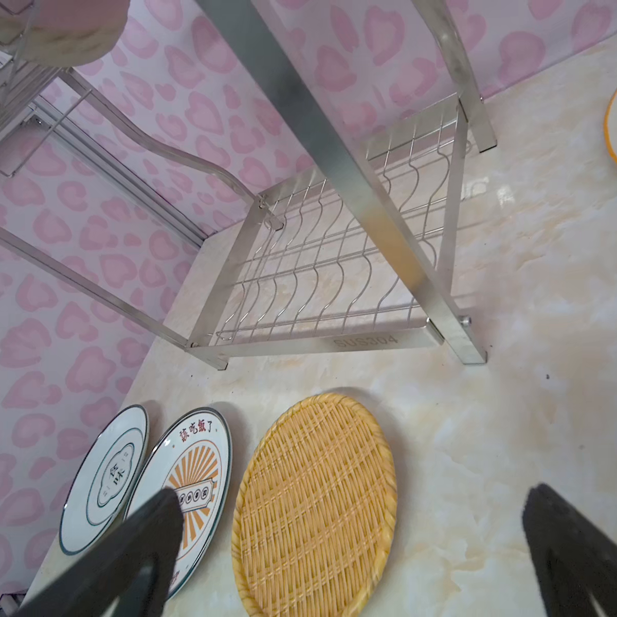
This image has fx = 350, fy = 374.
To be level with the white orange-sunburst plate at pixel [187, 466], the gripper must still advance 253 millimetres.
The white orange-sunburst plate at pixel [187, 466] lies to the gripper's left.
For the fingertips to be even with the yellow woven plate at pixel [318, 497], the arm must advance 144 millimetres.
To center on the yellow woven plate at pixel [318, 497], the arm must translate left.
